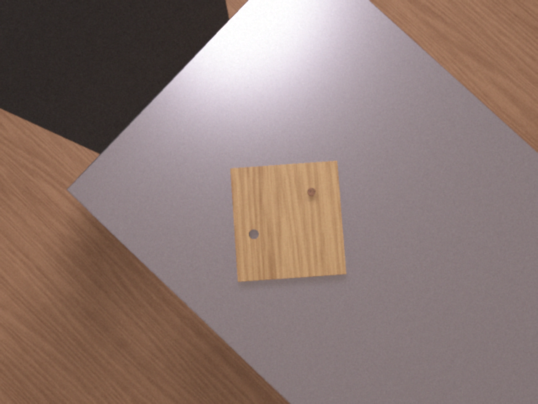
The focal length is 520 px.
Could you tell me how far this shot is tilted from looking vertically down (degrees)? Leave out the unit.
3
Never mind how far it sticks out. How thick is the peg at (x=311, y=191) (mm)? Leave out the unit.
12
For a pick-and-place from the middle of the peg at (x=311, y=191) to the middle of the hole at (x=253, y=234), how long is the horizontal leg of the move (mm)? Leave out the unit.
102
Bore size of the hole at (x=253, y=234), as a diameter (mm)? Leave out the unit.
15
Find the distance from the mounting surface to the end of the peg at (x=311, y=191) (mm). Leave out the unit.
9
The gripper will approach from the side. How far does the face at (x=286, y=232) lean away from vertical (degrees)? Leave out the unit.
90
